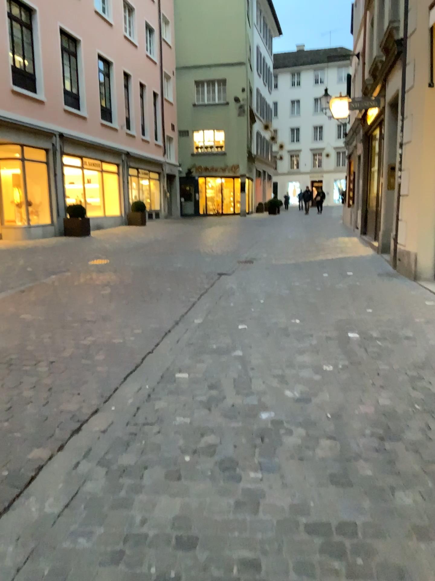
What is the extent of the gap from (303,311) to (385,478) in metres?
2.68

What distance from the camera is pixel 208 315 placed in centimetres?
470

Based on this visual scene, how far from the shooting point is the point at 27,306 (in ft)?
15.6

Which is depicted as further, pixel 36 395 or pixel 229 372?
pixel 229 372

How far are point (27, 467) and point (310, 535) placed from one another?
4.43 ft

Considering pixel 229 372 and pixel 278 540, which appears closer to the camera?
pixel 278 540

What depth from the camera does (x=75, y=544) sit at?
1774 millimetres

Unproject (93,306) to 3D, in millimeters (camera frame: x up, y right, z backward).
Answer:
(-223, -1240, -4836)

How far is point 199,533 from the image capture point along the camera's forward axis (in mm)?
1797

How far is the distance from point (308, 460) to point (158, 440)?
77 centimetres

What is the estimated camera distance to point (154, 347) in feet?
13.0

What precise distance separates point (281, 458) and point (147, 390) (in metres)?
1.15

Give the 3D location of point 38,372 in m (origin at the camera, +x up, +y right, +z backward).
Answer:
(-0.62, -1.26, -3.42)

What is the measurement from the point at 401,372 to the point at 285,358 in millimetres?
816

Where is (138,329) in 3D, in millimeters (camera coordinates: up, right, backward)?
(-405, -707, -4352)

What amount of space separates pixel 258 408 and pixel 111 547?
49.7 inches

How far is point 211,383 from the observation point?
127 inches

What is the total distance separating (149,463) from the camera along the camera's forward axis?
230cm

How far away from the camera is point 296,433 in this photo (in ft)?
8.28

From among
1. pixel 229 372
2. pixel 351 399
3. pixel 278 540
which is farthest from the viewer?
pixel 229 372

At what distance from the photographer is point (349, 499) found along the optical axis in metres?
1.97

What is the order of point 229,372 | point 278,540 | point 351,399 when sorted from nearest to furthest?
1. point 278,540
2. point 351,399
3. point 229,372
